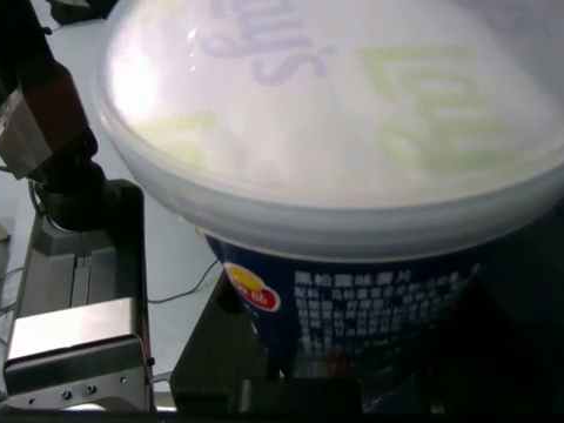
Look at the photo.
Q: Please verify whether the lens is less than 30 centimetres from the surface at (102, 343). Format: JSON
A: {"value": false}
